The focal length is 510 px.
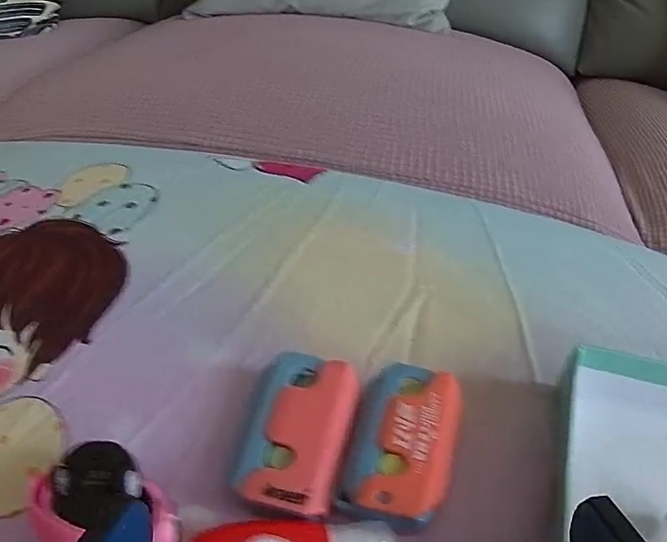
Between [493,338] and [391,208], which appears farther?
[391,208]

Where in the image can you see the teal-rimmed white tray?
(576,450)

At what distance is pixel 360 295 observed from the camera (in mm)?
268

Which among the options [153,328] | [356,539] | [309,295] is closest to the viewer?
[356,539]

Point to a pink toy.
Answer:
(96, 491)

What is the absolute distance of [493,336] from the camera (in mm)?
251

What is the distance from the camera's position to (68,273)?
0.893 feet

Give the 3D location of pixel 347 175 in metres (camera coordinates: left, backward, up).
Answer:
(-0.009, -0.368, 0.070)

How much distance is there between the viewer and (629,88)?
27.63 inches

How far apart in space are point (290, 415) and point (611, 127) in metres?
0.619

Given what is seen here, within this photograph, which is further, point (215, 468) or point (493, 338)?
point (493, 338)

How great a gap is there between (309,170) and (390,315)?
0.159 metres

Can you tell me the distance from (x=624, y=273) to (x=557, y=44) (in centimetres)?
65.0

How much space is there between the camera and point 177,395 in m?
0.218

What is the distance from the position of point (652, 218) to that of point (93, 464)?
49.0 centimetres

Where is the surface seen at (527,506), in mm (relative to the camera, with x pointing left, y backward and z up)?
(-81, -183, -95)

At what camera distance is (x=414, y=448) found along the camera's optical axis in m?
0.185

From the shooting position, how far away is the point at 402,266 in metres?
0.286

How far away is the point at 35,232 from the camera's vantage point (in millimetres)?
300
